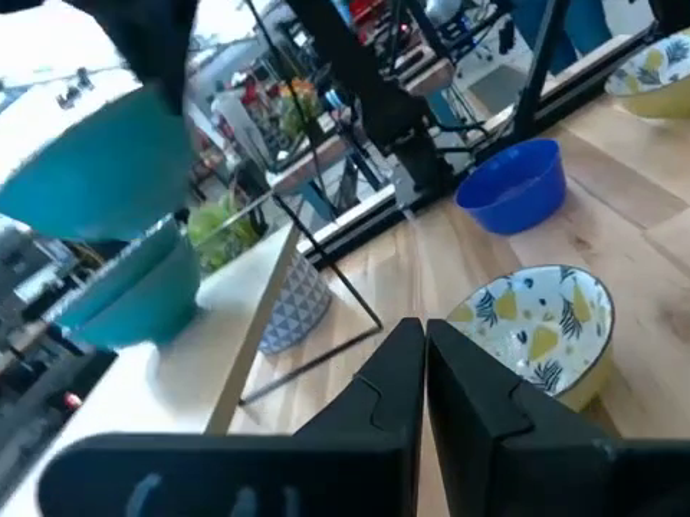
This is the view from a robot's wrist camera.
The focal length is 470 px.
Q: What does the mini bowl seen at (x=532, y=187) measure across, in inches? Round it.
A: 4 in
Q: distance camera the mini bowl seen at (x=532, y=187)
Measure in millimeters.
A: 437 mm
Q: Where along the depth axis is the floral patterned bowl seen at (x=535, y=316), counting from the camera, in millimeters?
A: 327 mm
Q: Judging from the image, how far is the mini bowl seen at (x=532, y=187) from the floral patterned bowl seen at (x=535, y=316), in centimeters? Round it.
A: 16 cm
